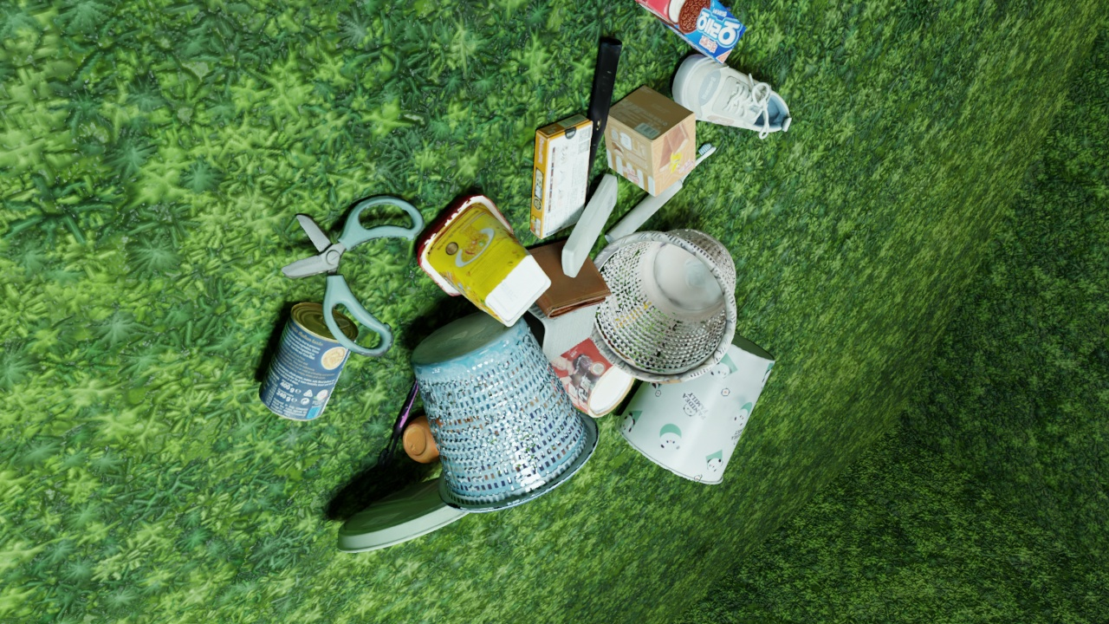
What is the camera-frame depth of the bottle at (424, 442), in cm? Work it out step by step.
Opposite edges: (417, 416), (436, 461)
Actual size parallel to the image plane: about 7.1 cm
Apparent size = sqrt((436 - 417)^2 + (461 - 416)^2) = 49 px
Focal length: about 800 px
Distance from the camera = focal length * actual size / apparent size = 800 * 7.1 / 49 = 115.9 cm
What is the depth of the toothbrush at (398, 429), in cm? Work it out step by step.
Opposite edges: (418, 382), (379, 466)
Actual size parallel to the image plane: about 12.7 cm
Apparent size = sqrt((418 - 379)^2 + (466 - 382)^2) = 93 px
Distance from the camera = focal length * actual size / apparent size = 800 * 12.7 / 93 = 109.2 cm
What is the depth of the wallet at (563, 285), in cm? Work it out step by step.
Opposite edges: (535, 305), (605, 283)
Actual size parallel to the image plane: about 10.0 cm
Apparent size = sqrt((605 - 535)^2 + (305 - 283)^2) = 73 px
Distance from the camera = focal length * actual size / apparent size = 800 * 10.0 / 73 = 109.6 cm
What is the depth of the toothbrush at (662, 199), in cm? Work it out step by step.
Opposite edges: (608, 243), (713, 146)
Actual size parallel to the image plane: about 21.4 cm
Apparent size = sqrt((713 - 608)^2 + (243 - 146)^2) = 143 px
Distance from the camera = focal length * actual size / apparent size = 800 * 21.4 / 143 = 119.7 cm
